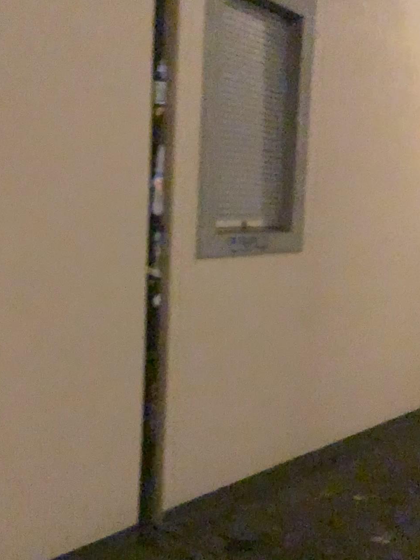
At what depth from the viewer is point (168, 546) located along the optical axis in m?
3.35

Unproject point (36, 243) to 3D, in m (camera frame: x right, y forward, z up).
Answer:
(-0.68, 2.74, 0.14)

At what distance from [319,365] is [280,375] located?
1.83ft

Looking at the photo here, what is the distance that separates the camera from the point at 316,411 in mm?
4994

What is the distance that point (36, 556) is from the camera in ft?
9.59

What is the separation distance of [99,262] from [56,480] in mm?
934

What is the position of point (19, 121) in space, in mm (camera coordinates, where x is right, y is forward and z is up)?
(-710, 2609, 592)

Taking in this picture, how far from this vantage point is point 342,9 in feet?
15.6

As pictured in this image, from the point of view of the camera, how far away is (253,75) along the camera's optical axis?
4011 millimetres

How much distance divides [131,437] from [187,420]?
1.36 feet

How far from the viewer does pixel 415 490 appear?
14.6 feet

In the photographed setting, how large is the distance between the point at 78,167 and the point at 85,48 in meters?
0.48

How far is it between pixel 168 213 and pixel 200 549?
1.60 m

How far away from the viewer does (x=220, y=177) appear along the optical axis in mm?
3808

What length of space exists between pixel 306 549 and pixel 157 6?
2.66 m

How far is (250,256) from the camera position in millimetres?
4087

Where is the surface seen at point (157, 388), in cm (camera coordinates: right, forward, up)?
(-26, 349, -53)

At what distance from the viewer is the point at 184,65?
11.2ft
